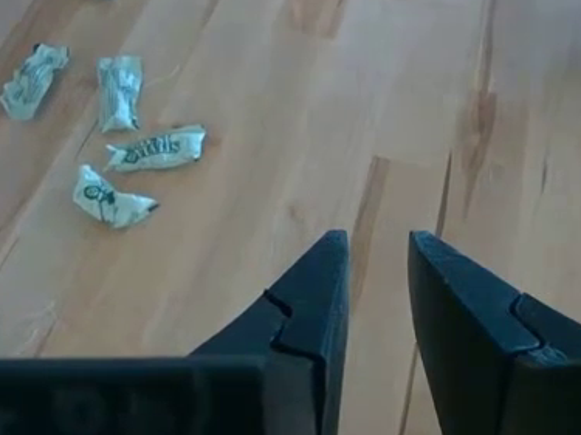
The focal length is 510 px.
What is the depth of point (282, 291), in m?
0.077
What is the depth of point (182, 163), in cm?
28.9
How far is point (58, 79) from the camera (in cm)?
31.4
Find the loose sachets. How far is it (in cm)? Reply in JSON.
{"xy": [135, 152], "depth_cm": 28.3}
